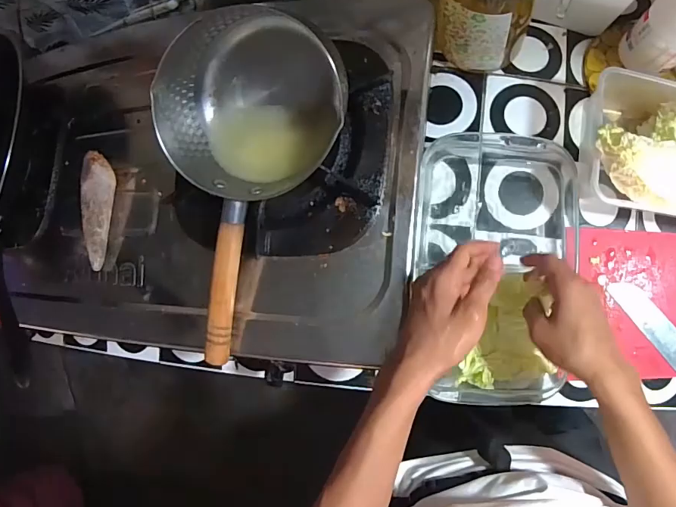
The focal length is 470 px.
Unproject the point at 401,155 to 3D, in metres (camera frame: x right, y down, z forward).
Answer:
(0.056, -0.091, 0.425)

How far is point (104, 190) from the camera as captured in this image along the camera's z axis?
46.0cm

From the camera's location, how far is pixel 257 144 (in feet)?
1.44

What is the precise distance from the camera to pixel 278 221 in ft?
1.49

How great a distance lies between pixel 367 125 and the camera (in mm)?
427

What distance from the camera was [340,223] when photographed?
42.6cm

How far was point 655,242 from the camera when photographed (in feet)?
1.52

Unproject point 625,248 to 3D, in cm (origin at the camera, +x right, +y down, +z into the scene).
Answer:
(33.5, -1.4, 47.5)

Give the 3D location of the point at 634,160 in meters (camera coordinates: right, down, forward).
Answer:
(0.265, -0.095, 0.361)

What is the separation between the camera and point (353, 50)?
43.1 cm

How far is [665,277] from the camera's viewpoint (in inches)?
18.05

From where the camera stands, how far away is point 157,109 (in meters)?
0.38
